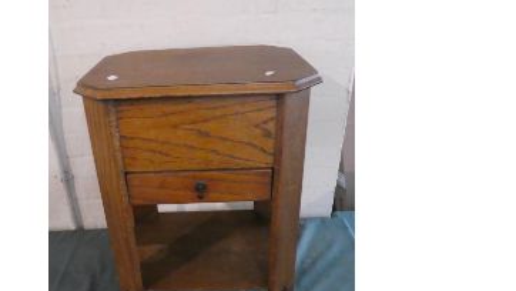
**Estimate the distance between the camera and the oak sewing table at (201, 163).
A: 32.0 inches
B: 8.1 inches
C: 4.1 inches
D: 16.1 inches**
A

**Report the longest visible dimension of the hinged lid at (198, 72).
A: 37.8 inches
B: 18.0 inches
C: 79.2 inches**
B

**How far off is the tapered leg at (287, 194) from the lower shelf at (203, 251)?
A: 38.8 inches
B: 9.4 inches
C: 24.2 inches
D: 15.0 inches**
D

